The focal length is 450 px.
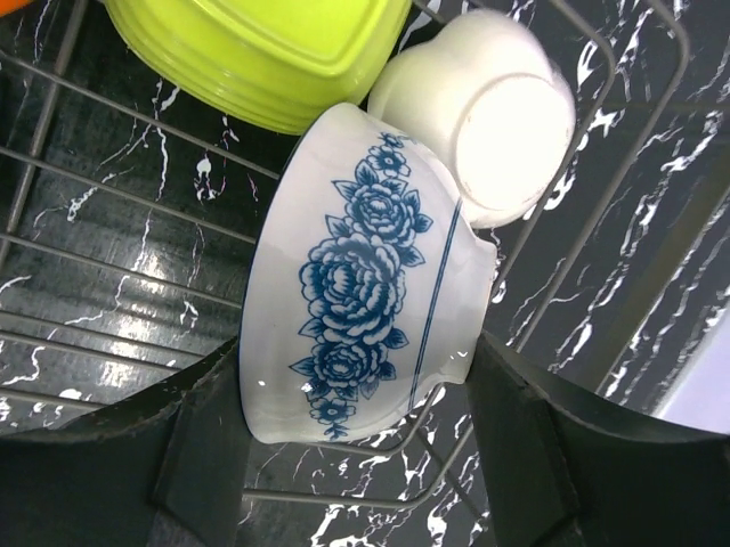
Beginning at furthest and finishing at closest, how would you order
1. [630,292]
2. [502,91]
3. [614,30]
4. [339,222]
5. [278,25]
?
1. [630,292]
2. [614,30]
3. [502,91]
4. [278,25]
5. [339,222]

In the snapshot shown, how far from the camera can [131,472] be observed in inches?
2.46

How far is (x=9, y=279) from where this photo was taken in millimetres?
189

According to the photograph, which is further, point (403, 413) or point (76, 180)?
point (76, 180)

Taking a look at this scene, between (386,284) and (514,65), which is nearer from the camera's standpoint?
(386,284)

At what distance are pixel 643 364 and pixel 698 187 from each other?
152 mm

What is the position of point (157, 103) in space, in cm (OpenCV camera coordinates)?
(-8.8, -7.3, 18.5)

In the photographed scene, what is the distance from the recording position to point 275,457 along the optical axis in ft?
0.90

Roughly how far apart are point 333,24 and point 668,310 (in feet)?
1.19

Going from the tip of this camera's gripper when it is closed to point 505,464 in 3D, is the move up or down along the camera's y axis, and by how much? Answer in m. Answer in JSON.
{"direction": "down", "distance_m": 0.023}

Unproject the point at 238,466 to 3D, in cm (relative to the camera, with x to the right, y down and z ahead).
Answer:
(-3.3, 4.8, 11.2)

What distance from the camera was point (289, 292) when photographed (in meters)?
0.10

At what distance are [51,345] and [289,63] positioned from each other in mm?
166

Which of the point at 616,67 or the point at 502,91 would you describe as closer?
the point at 502,91

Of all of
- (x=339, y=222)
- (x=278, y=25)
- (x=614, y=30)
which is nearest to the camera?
(x=339, y=222)

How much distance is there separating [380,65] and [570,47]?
0.14 m

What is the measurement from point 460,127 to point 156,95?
12.5 cm

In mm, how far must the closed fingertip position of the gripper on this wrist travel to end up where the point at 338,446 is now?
166

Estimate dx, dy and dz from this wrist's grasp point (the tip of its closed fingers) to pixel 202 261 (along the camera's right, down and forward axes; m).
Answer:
(-0.079, -0.028, 0.066)

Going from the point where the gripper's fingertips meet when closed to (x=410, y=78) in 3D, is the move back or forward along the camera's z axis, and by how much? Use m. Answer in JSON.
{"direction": "forward", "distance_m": 0.027}

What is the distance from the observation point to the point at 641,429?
6.6 centimetres

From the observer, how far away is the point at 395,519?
1.106ft

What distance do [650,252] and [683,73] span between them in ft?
0.40

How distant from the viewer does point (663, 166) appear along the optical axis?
306 mm

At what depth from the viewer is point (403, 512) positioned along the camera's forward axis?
338mm

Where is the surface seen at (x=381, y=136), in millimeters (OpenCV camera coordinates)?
(3, -37, 118)

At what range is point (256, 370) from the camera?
10.9 cm
